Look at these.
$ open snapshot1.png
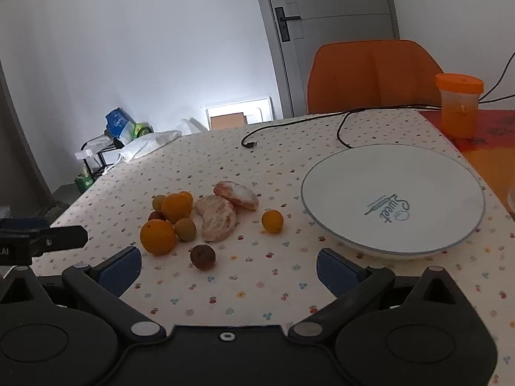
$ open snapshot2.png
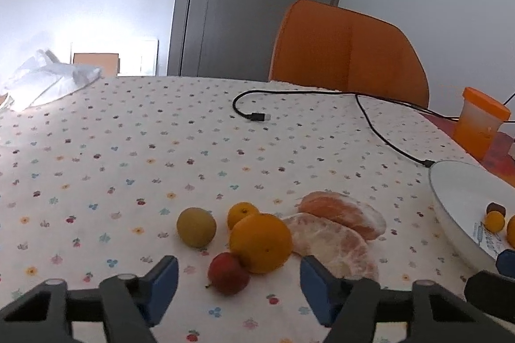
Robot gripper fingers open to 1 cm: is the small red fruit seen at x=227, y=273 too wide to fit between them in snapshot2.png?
yes
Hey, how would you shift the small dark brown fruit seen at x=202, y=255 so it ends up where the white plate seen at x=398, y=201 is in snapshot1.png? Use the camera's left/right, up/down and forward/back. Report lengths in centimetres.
right by 21.6 / up by 4.9 / forward by 0.7
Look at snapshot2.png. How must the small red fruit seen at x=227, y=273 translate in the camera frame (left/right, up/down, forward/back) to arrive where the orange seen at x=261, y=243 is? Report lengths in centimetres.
right by 1.9 / up by 1.5 / forward by 1.2
